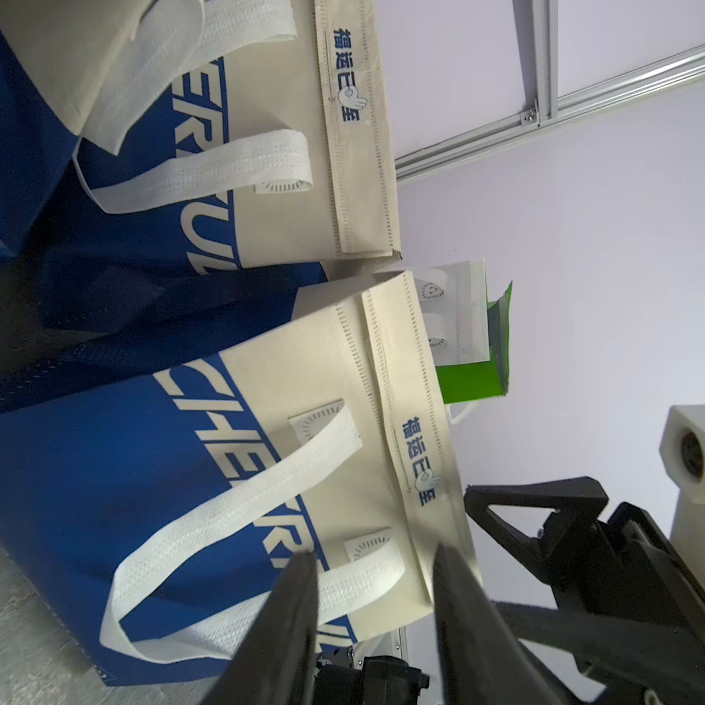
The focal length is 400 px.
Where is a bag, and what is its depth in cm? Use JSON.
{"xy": [102, 461], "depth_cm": 17.3}
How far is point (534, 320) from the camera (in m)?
0.717
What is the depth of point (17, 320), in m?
0.267
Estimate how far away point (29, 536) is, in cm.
19.1
